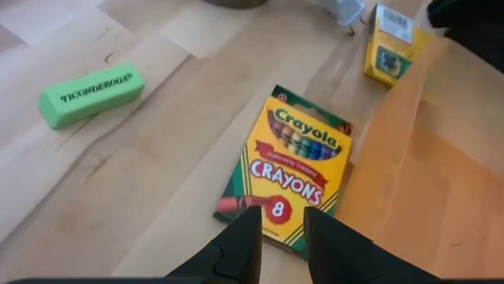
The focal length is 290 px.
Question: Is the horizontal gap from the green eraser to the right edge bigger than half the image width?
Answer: yes

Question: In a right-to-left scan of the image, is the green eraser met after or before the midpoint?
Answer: after

